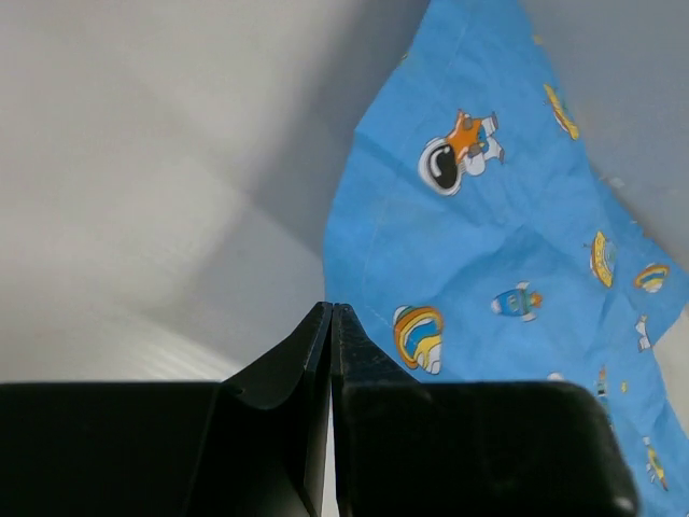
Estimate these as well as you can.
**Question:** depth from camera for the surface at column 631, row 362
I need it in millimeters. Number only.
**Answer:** 424

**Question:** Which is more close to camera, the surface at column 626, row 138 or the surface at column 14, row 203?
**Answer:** surface at column 14, row 203

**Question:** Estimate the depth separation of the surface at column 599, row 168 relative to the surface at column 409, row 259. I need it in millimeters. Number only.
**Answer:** 206

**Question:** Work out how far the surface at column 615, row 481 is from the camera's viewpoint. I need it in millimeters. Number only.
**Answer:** 31

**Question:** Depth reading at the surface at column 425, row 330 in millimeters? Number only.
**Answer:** 262

